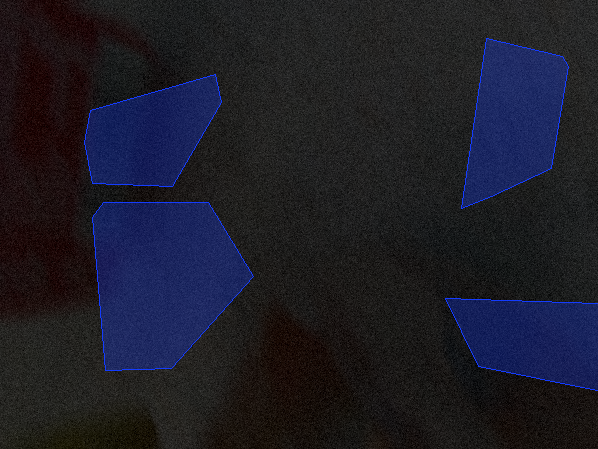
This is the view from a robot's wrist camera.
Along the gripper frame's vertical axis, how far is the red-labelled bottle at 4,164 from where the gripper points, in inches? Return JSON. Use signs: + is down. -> {"down_in": -1.8}
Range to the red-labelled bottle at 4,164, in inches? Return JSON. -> {"estimate_in": 3.0}
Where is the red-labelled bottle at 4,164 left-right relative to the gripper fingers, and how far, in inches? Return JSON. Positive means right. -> {"right_in": -2.1}
